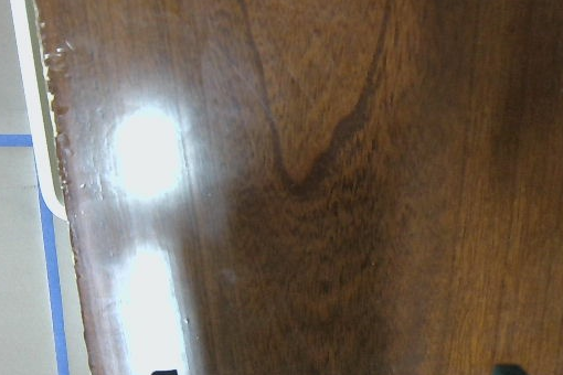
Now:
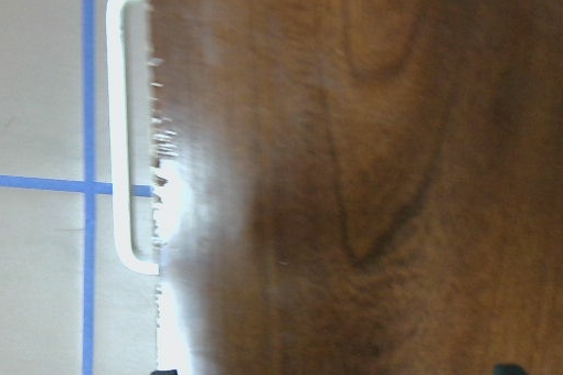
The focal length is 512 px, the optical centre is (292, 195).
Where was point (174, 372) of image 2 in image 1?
on the gripper
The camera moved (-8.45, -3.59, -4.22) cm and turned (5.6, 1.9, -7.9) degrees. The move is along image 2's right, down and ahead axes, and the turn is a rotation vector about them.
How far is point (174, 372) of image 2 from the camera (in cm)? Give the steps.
Match in image 1: it moves with the camera, so can't triangulate
Depth by eye: about 14.2 cm
